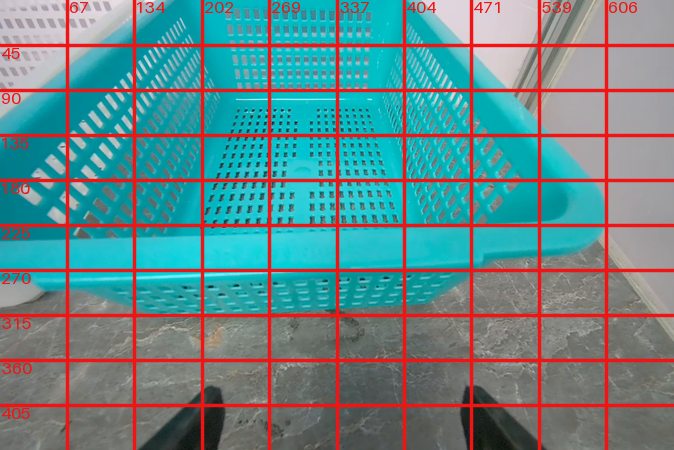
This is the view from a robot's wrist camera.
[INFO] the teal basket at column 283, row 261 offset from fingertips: left 0.7 inches; up 1.7 inches; forward 0.6 inches
